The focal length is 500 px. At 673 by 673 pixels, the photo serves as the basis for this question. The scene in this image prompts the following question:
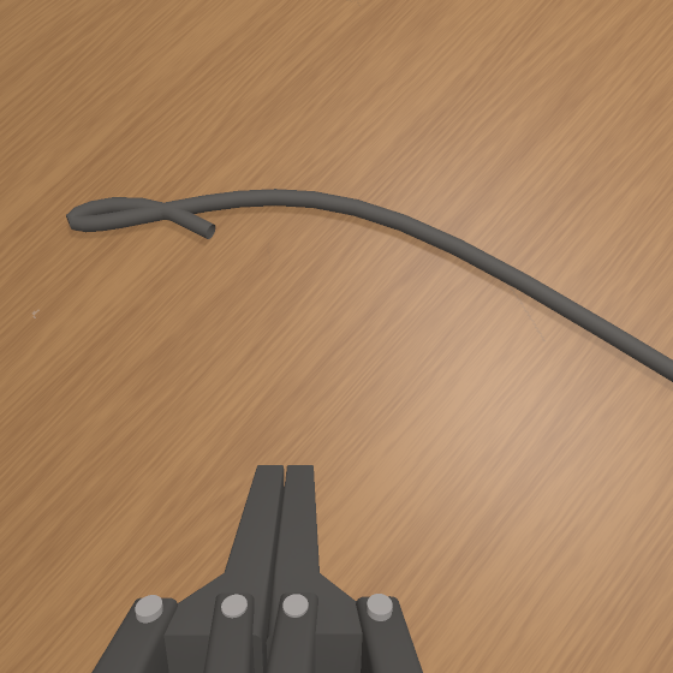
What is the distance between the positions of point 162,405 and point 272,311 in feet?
0.173

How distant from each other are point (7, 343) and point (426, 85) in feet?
0.652

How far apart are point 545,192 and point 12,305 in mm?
214

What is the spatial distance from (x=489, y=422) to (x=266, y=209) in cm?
11.9

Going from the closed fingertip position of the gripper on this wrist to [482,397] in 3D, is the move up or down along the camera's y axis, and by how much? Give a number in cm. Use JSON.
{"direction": "up", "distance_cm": 2.4}

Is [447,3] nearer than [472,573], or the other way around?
[472,573]

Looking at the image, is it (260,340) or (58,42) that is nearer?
(260,340)

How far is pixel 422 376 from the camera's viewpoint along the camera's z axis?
0.182 meters

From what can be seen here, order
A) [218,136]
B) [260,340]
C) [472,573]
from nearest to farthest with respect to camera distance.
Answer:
[472,573] < [260,340] < [218,136]

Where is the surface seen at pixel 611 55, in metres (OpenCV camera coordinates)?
(0.117, -0.120, 0.213)

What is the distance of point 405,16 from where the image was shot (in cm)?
22.3

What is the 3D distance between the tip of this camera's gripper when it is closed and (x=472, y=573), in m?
0.072

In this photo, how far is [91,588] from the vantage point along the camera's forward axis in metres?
0.168

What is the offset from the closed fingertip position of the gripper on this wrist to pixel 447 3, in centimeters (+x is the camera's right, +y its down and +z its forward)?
(6.4, -19.5, 8.6)

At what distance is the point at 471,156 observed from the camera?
8.03 inches

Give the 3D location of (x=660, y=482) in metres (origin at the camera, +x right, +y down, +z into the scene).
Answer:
(0.110, 0.049, 0.169)

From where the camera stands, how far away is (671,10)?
8.59 inches

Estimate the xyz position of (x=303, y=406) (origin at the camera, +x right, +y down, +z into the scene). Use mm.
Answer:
(-12, 25, 181)

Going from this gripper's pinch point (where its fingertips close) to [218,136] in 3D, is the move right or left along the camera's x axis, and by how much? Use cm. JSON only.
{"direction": "left", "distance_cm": 3.6}

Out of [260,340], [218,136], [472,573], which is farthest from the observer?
[218,136]

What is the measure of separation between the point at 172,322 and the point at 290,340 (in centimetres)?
4.6

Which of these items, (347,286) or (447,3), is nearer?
(347,286)

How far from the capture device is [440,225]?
197 millimetres

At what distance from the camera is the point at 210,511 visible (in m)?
0.173

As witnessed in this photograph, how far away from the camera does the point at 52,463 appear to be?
0.179m

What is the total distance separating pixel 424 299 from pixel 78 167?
0.507 feet

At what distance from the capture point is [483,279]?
190 millimetres
